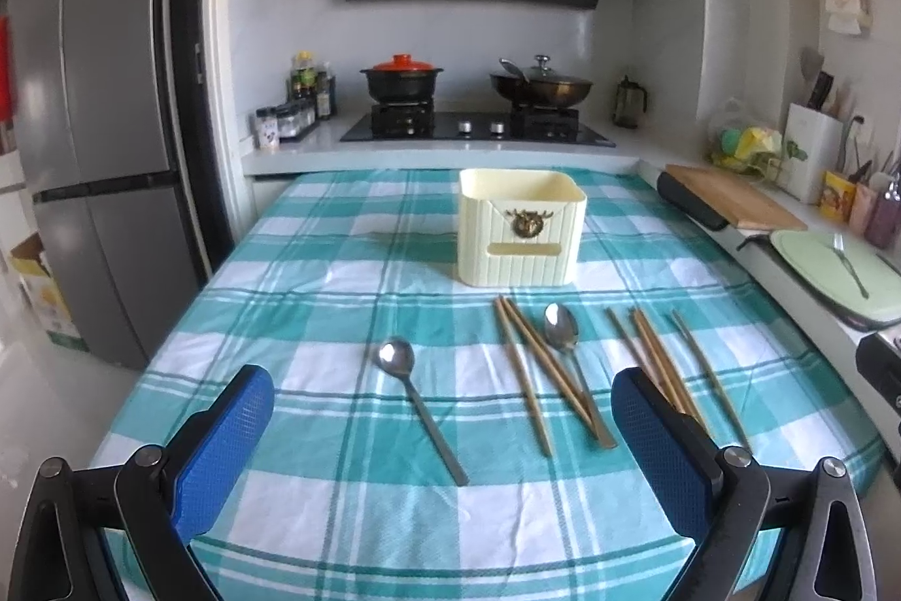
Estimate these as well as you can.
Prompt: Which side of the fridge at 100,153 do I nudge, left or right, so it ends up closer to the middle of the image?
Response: left

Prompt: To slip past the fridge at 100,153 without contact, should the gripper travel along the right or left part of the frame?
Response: right

